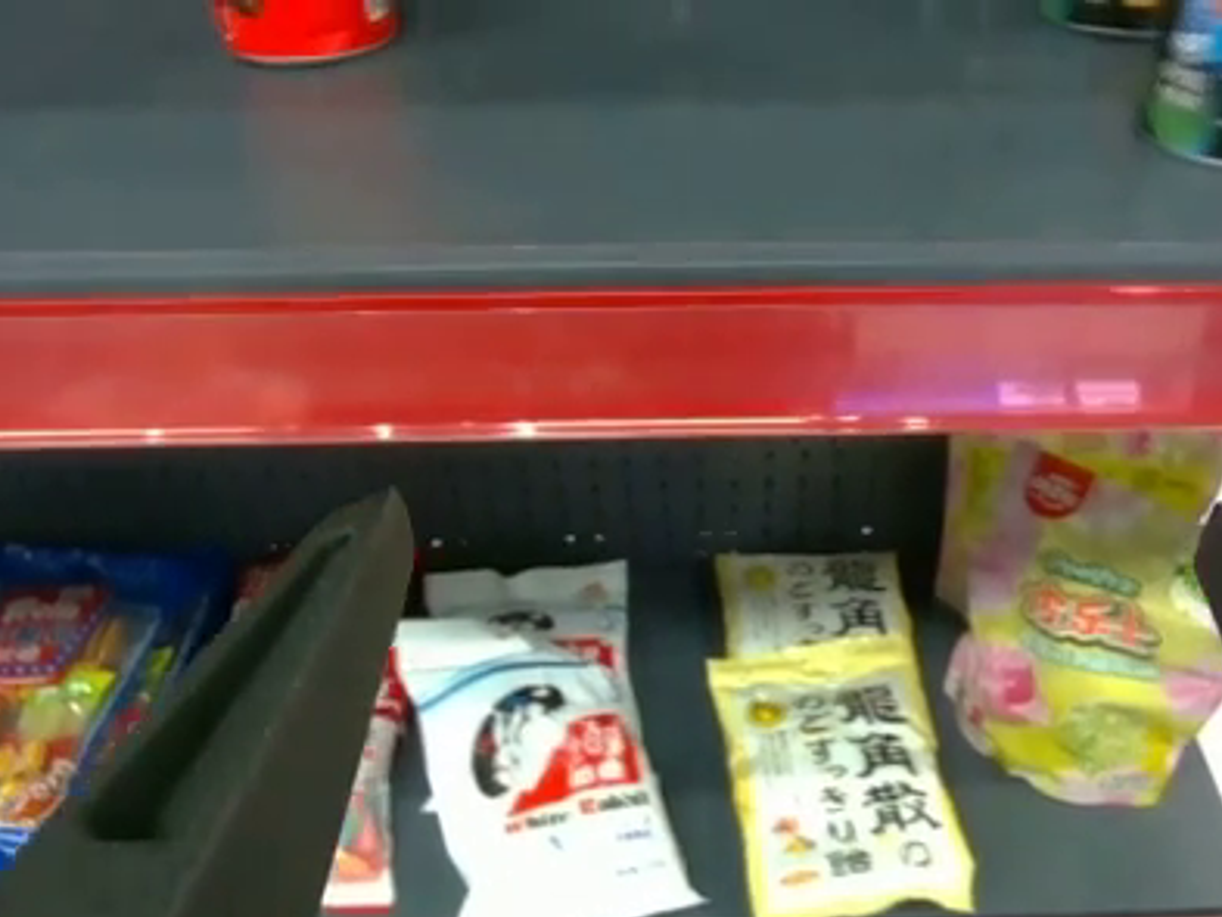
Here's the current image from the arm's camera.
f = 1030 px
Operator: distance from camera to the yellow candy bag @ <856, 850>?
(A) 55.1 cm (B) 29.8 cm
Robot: (A)
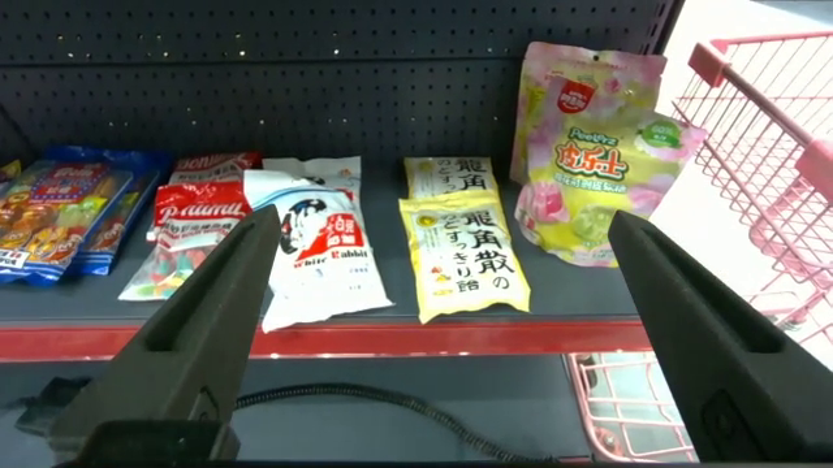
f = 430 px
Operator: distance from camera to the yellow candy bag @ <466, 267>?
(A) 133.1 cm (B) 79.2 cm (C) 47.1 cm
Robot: (C)
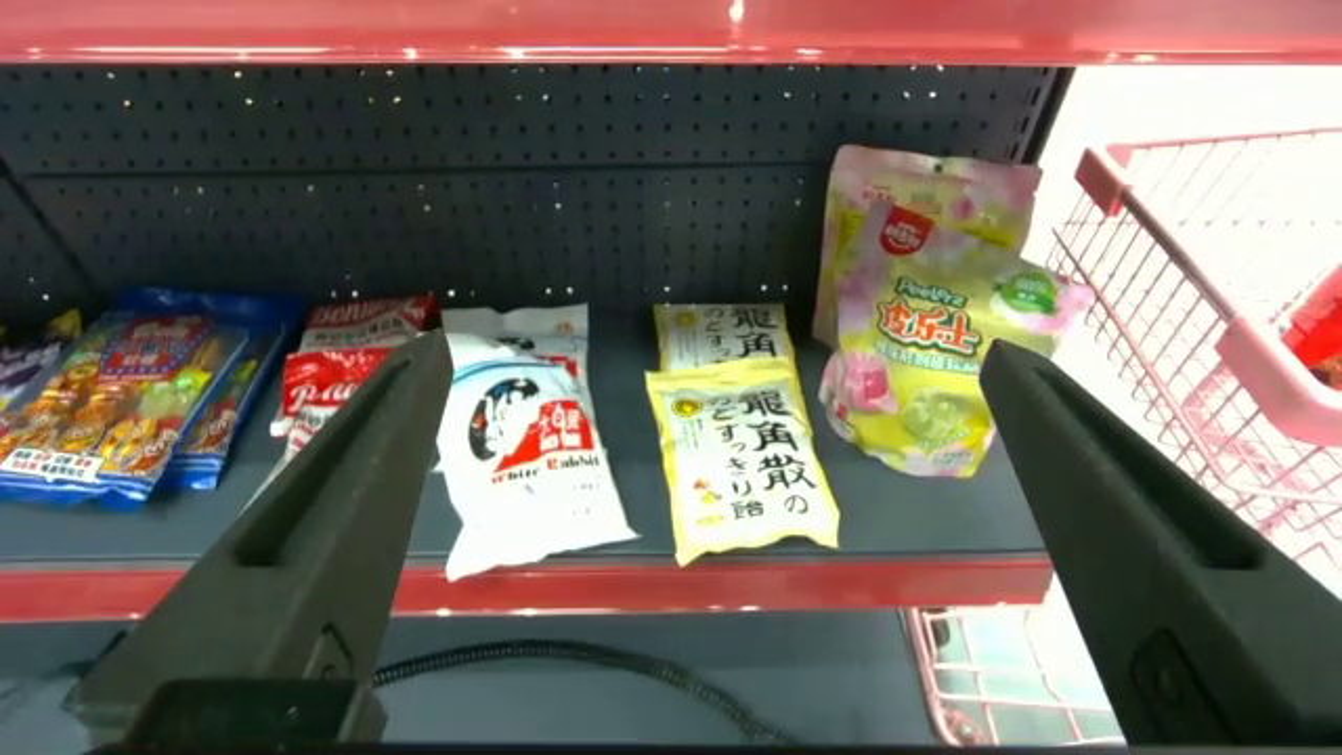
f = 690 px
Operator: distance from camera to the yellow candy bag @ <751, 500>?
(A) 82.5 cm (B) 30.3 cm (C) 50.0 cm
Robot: (C)
